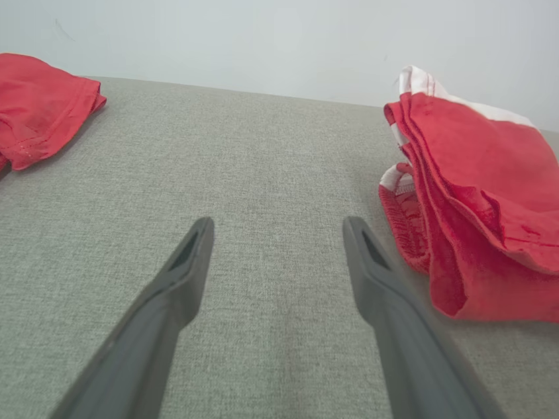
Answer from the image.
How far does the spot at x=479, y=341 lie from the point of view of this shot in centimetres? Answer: 17.7
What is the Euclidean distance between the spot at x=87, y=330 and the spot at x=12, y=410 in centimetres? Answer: 4.2
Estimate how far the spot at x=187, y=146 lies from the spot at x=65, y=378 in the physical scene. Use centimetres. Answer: 19.6
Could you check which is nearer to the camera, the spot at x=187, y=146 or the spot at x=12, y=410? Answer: spot at x=12, y=410
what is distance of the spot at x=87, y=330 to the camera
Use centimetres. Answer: 15.6
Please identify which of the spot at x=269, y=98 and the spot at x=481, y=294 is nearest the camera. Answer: spot at x=481, y=294
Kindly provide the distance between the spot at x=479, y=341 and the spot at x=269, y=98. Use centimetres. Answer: 33.8
